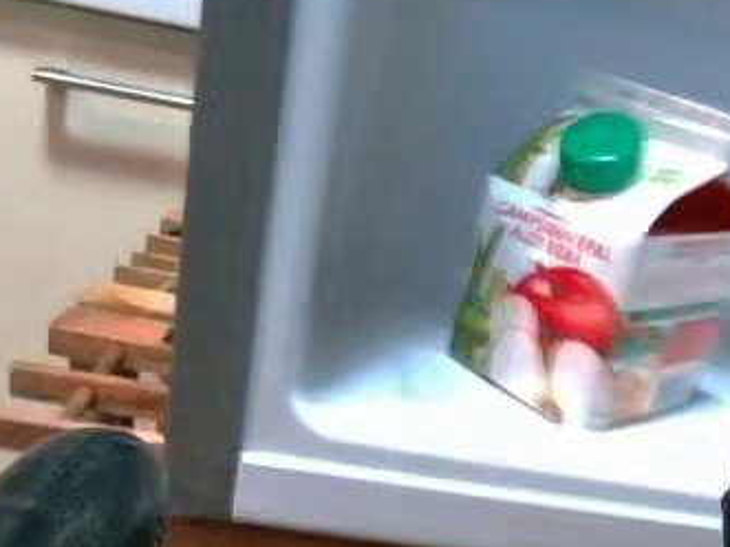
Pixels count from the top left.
further back: the fridge or the green cap: fridge
the green cap real width (inches): 1.0
dist the green cap @ (603, 144) to the fridge @ (398, 23) (inches): 4.8
